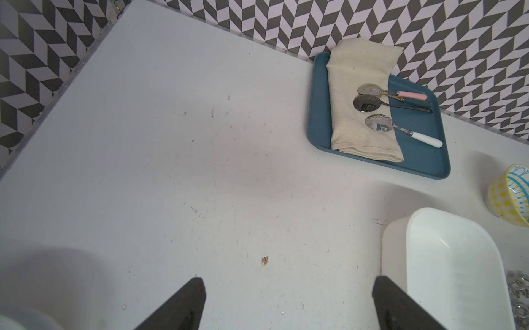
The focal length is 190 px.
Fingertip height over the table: 181 millimetres
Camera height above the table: 285 millimetres
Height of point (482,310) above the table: 27 millimetres
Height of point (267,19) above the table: 40 millimetres
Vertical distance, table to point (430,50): 86 millimetres
